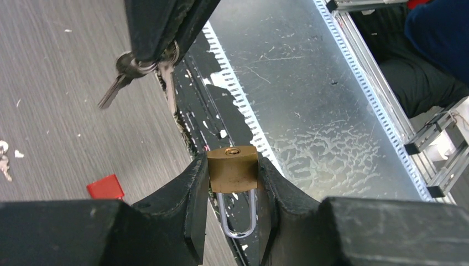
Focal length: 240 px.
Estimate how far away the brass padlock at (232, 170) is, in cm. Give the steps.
Actual size ≈ 2.7 cm
Endpoints: (231, 146), (234, 192)
Size in pixels = √((234 - 231)² + (192 - 146)²) = 46 px
Depth = focal length · actual size / size in pixels = 240 · 2.7 / 46 = 14.1 cm
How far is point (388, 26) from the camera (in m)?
0.845
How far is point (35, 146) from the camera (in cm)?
28.4
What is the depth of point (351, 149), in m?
0.509
